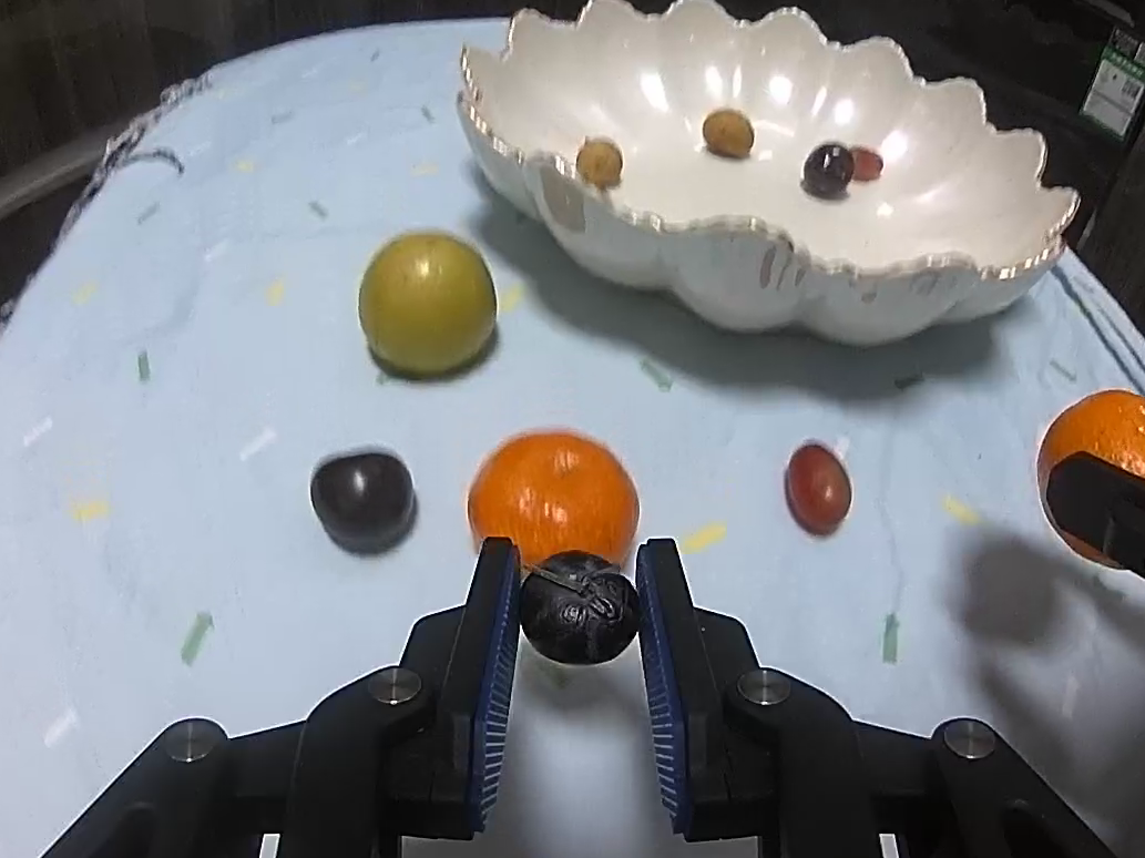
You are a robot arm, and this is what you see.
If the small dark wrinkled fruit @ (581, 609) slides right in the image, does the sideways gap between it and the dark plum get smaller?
no
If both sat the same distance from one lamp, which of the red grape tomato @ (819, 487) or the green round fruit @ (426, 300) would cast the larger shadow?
the green round fruit
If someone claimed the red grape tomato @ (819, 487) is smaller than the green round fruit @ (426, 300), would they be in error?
no
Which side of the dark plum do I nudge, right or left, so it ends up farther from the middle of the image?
right
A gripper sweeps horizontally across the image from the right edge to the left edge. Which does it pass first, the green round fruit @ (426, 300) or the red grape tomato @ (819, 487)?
the red grape tomato
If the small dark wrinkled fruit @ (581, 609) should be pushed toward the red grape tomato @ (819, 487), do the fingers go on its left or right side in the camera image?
left
